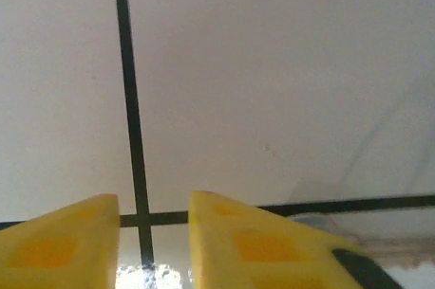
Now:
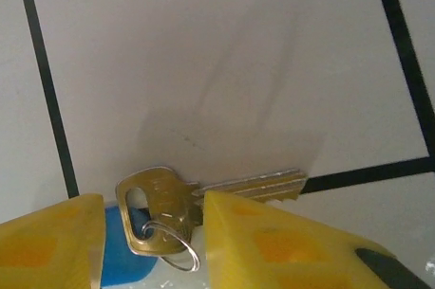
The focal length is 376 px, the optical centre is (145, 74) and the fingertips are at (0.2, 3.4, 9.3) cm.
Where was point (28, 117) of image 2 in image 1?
[101, 105]
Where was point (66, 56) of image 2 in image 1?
[154, 48]
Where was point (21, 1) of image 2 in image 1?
out of view
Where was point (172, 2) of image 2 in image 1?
[275, 17]
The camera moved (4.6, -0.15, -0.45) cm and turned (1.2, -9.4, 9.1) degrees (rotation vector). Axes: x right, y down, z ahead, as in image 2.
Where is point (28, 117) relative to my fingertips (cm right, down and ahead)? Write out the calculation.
Match in image 1: (101, 105)
Lens distortion: small
With the camera's turn undone = (101, 105) rotated by (-1.2, 9.4, -9.1) degrees = (169, 114)
Parallax in x = 169 - 28 = 141 px
Pixels from centre = 169 - 145 = 24 px
Depth = (focal length · move right - pixels from centre · move ahead) / parallax = (376 · 4.6 - 24 · (-0.45)) / 141 = (1729.6 - (-10.8)) / 141 = 1740.4 / 141 = 12.3 cm
Right of the camera = (x - centre x) · depth / focal length = (28 - 145) · 12.3 / 376 = -3.8 cm
Down from the camera = (y - centre y) · depth / focal length = (117 - 74) · 12.3 / 376 = 1.4 cm
From the fingertips = (right, down, depth) - fingertips = (-3.8, 1.4, 12.3) - (0.2, 3.4, 9.3) = (-4.0, -2.0, 3.0) cm
Is that point where the fingertips would close? no
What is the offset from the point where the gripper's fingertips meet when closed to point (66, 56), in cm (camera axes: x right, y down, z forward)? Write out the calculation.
Match in image 1: (154, 48)
Lens distortion: small
With the camera's turn undone = (154, 48) rotated by (-1.2, 9.4, -9.1) degrees = (213, 49)
Parallax in x = 213 - 66 = 147 px
Pixels from centre = 213 - 145 = 68 px
Depth = (focal length · move right - pixels from centre · move ahead) / parallax = (376 · 4.6 - 68 · (-0.45)) / 147 = (1729.6 - (-30.6)) / 147 = 1760.2 / 147 = 12.0 cm
Right of the camera = (x - centre x) · depth / focal length = (66 - 145) · 12.0 / 376 = -2.5 cm
Down from the camera = (y - centre y) · depth / focal length = (56 - 74) · 12.0 / 376 = -0.6 cm
From the fingertips = (right, down, depth) - fingertips = (-2.5, -0.6, 12.0) - (0.2, 3.4, 9.3) = (-2.7, -4.0, 2.7) cm
Is that point where the fingertips would close? no
